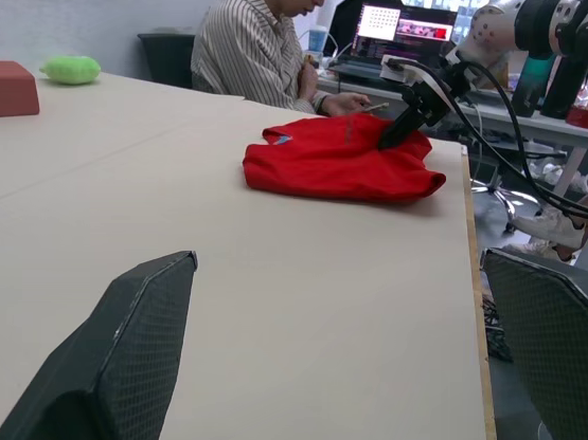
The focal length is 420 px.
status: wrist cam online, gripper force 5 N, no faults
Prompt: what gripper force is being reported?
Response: The reported gripper force is 5 N.

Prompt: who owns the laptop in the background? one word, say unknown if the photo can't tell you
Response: Unknown

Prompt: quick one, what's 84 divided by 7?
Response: It's 12

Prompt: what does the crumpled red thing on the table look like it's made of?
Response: Soft fabric

Prompt: Let me know whether the spot at 464,351 is farther from the camera than 0.44 meters. Return a boolean.
Response: false

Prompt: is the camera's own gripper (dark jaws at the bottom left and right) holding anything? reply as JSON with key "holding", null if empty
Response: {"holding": null}

Prompt: please estimate depth for the striped shirt @ 256,46
In metres, please.
Response: 0.998 meters

